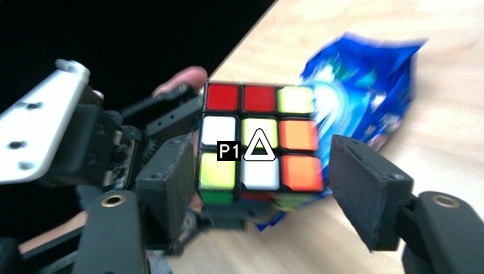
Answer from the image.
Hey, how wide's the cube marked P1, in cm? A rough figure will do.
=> 6
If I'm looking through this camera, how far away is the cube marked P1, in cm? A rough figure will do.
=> 12
